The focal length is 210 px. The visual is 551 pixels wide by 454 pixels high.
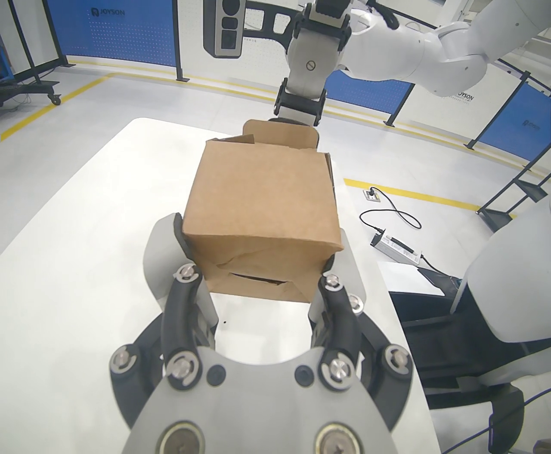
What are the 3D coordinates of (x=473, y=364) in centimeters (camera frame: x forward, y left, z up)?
(50.2, -57.2, -36.3)

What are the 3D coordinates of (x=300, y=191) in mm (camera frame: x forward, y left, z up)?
(112, -20, 22)

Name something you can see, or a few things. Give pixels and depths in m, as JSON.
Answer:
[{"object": "power strip", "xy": [397, 248], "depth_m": 1.190}, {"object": "carton", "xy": [262, 203], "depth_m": 0.103}, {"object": "table", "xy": [64, 257], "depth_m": 0.274}]

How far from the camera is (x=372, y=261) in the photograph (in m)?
0.400

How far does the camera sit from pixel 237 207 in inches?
3.99

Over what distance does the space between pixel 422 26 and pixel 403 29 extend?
10.361 feet

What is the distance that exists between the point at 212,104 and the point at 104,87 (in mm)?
1181

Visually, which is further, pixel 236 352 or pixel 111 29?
pixel 111 29

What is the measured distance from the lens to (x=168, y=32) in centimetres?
216.1

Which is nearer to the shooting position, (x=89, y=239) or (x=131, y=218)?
(x=89, y=239)

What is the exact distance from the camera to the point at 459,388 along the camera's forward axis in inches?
23.51

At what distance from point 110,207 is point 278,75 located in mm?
2855

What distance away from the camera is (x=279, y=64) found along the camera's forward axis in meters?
2.361

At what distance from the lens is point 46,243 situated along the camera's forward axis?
0.279 metres

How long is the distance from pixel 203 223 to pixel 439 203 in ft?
7.435

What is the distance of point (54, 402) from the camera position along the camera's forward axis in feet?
0.579

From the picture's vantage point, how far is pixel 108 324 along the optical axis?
0.236 meters
